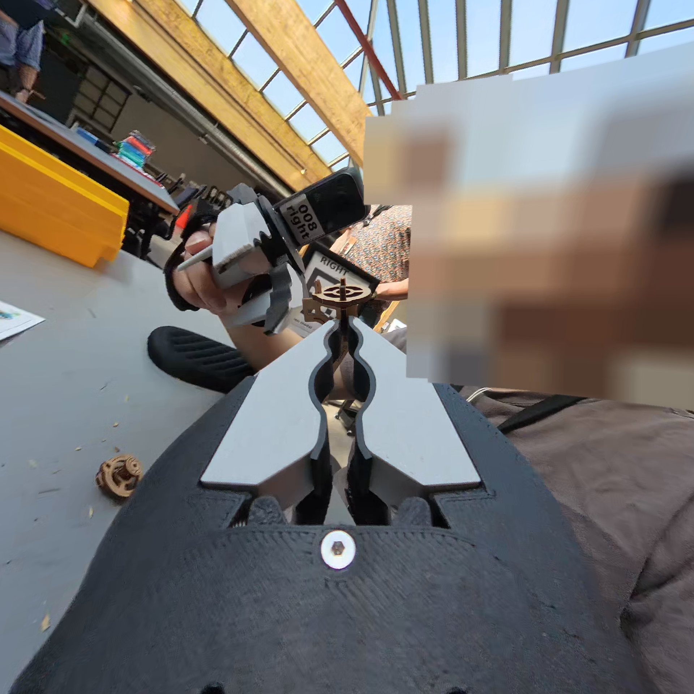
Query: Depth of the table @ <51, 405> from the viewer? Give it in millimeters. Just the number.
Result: 216
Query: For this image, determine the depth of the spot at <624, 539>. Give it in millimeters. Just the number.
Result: 237
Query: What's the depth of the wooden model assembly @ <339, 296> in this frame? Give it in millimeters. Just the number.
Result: 141
